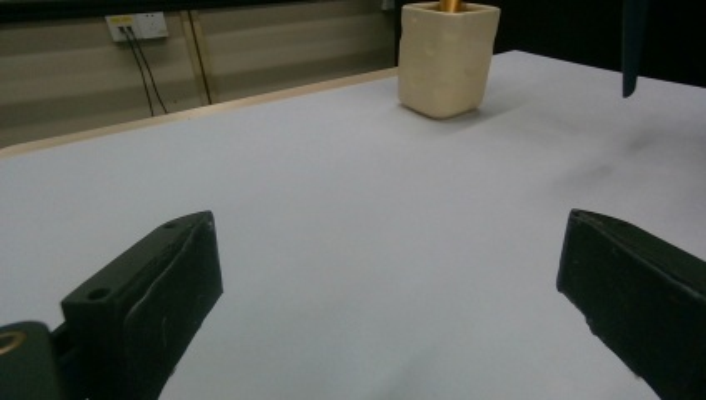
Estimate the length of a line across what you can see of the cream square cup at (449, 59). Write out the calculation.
Actual span: about 9.8 cm
Edges: (398, 56), (489, 63)
Apparent span = sqrt((489 - 398)^2 + (63 - 56)^2) = 91 px
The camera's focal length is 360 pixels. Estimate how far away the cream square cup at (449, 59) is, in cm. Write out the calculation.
Distance = focal length * actual span / apparent span = 360 * 9.8 / 91 = 38.8 cm
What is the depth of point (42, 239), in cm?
24.4
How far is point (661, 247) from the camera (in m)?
0.072
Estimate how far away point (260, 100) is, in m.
0.524
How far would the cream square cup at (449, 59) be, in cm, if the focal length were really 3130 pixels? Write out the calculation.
Distance = focal length * actual span / apparent span = 3130 * 9.8 / 91 = 337.1 cm
